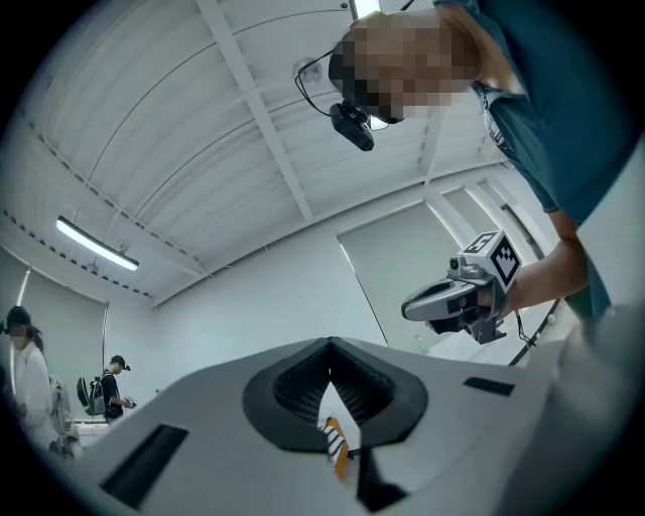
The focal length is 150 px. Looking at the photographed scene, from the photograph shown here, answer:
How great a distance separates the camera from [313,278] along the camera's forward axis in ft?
5.63

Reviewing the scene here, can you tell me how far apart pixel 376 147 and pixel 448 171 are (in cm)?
144.3

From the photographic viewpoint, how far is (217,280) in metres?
2.04

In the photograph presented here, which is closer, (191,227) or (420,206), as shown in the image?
(191,227)

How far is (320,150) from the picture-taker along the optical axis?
1352 millimetres

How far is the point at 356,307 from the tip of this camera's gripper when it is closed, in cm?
147.3

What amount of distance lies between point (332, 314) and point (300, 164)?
1587 mm

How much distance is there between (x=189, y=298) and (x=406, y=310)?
10.045ft

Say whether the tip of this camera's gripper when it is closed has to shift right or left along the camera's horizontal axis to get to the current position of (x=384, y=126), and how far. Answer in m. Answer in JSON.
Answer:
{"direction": "right", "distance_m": 0.500}

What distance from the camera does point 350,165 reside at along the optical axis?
1.60m

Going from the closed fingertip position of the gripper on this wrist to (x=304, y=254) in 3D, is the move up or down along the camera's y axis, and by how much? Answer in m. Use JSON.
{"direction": "up", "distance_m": 0.130}

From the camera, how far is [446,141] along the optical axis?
150.4cm

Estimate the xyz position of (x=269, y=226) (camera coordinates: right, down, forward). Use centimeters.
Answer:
(-73.2, -46.2, 195.2)

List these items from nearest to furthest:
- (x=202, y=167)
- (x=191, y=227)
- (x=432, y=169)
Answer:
(x=202, y=167) → (x=191, y=227) → (x=432, y=169)

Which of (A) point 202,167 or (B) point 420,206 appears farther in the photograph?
(B) point 420,206

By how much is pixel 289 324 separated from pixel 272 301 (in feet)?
1.13

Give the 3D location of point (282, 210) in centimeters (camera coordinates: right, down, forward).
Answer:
(-51.9, -63.5, 182.1)

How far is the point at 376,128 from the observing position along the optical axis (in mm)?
997

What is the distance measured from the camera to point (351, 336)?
1.37 metres

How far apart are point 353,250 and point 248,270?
4.750ft

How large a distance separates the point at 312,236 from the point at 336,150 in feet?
3.46

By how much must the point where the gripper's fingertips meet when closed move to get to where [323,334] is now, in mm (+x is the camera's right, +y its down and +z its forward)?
(-19, 683, 1325)

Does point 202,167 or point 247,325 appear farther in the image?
point 247,325

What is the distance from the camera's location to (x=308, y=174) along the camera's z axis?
1540mm

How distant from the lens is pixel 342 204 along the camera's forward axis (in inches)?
73.53

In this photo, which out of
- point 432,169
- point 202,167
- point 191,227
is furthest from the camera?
point 432,169

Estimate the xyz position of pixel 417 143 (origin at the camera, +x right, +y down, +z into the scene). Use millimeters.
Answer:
(1232, -1544, 1523)
